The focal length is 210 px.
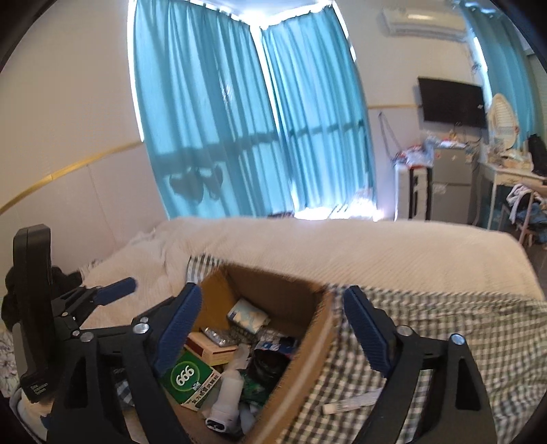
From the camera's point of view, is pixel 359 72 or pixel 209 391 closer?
pixel 209 391

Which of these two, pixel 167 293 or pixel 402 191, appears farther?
pixel 402 191

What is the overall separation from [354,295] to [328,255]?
393 millimetres

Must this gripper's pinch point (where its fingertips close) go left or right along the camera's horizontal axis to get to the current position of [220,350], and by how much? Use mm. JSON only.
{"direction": "left", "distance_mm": 86}

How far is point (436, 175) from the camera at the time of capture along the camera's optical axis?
123.1 centimetres

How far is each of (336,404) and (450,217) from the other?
5.801 feet

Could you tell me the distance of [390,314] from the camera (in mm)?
302

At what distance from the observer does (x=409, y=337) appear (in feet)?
0.19

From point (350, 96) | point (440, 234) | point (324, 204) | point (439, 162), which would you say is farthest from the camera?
point (324, 204)

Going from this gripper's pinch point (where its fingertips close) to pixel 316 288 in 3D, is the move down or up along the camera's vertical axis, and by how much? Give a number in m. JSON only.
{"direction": "down", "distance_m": 0.048}

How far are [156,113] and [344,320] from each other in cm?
122.2

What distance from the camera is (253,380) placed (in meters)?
0.24

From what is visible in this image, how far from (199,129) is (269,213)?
1.06m

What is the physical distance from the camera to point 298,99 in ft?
6.22

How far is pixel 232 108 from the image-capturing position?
1.39 metres

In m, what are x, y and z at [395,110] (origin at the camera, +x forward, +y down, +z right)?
(1.452, -1.073, 1.106)

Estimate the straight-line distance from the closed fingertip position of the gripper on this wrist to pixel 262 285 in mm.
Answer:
237

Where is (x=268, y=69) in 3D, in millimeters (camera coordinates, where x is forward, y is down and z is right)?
(1776, -1685, -49)

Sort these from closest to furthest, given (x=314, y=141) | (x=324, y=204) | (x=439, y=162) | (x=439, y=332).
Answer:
(x=439, y=332), (x=439, y=162), (x=314, y=141), (x=324, y=204)

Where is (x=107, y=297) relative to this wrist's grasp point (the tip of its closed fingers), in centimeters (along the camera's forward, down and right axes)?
(2.6, 3.3, -16.8)

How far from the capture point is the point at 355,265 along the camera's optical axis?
416mm

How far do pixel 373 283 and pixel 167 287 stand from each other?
0.47 m

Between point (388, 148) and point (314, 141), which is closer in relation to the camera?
point (388, 148)

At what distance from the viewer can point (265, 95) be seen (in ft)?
5.87

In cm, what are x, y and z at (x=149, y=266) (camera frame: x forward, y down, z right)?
(51.3, 10.5, -34.7)

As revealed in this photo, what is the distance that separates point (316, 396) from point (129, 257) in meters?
0.55

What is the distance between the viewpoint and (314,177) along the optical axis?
2.24 meters
